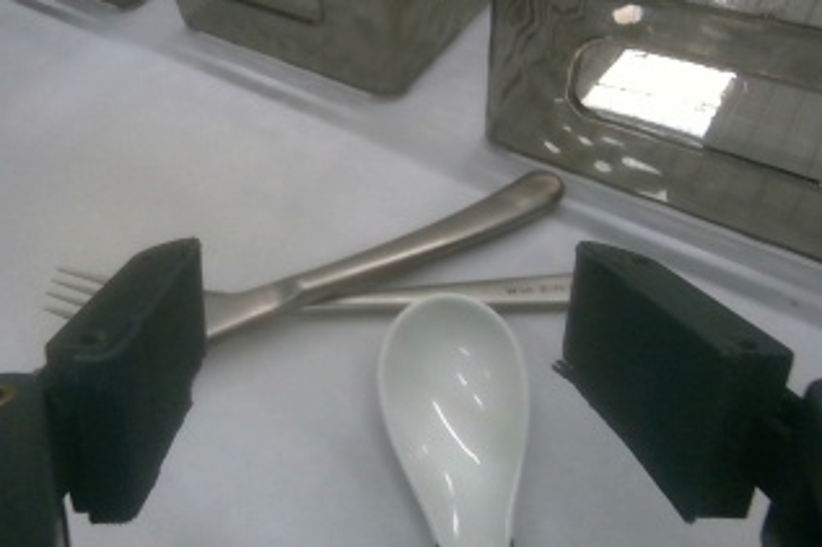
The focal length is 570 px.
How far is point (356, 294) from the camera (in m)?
0.197
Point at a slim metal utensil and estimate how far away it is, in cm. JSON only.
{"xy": [522, 200], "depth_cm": 20.9}
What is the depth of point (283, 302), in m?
0.189
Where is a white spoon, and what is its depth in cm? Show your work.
Pixel: (449, 377)
Edges: (385, 421), (527, 421)
Size in pixels = 527 − 385 = 142 px
Physical size ≈ 3.9 cm
Distance from the camera = focal length × physical size ÷ size in pixels = 570 × 3.9 ÷ 142 = 15.7 cm
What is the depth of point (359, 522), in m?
0.157
